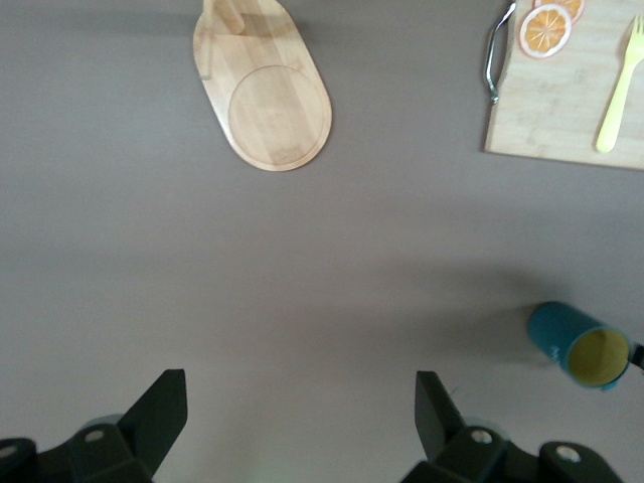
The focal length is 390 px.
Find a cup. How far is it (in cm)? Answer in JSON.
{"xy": [591, 351], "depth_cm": 51.6}
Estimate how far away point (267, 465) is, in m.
0.61
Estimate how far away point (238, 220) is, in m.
0.53
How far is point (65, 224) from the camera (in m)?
0.53
